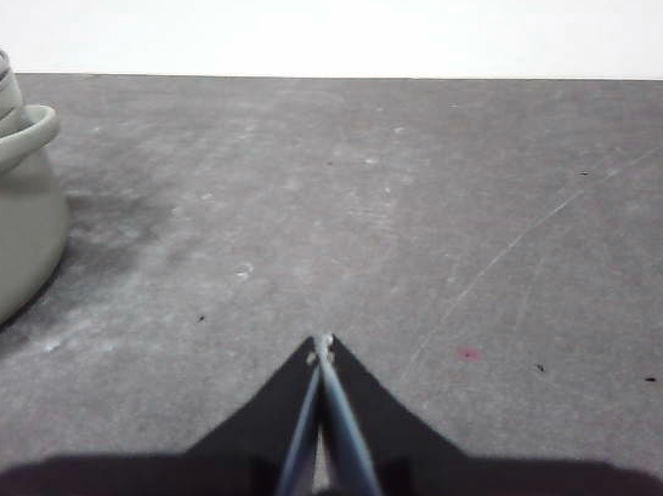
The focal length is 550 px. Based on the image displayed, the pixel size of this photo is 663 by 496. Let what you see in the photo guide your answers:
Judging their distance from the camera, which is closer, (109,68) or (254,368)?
(254,368)

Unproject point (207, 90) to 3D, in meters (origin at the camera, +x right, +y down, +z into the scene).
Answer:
(-0.168, -0.213, 0.736)

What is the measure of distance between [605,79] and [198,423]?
2.179ft

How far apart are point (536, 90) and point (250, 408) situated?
672 millimetres

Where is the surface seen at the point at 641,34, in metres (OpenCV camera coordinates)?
(0.370, -0.256, 0.661)

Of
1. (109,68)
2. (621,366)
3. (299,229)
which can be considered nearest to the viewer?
(621,366)

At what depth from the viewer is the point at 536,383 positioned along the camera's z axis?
28.0cm

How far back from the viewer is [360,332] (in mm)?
318

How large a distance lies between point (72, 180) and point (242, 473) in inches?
20.56

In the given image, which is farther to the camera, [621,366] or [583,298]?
[583,298]

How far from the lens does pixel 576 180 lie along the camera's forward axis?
466 millimetres

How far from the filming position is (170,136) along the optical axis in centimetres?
59.9

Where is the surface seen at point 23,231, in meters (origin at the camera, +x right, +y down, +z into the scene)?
(-0.178, -0.010, 0.315)

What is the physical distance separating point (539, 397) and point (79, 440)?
22.4cm

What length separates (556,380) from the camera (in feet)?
0.924

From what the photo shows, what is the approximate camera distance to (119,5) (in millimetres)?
778

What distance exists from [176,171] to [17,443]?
30.7 centimetres

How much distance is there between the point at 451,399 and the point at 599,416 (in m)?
0.068

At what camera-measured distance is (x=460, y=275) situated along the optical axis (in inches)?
14.13

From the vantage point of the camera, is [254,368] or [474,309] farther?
[474,309]

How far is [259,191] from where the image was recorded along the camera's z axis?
1.564 feet

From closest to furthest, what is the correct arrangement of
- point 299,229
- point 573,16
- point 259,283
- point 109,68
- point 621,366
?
point 621,366, point 259,283, point 299,229, point 573,16, point 109,68

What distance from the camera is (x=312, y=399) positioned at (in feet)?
0.350
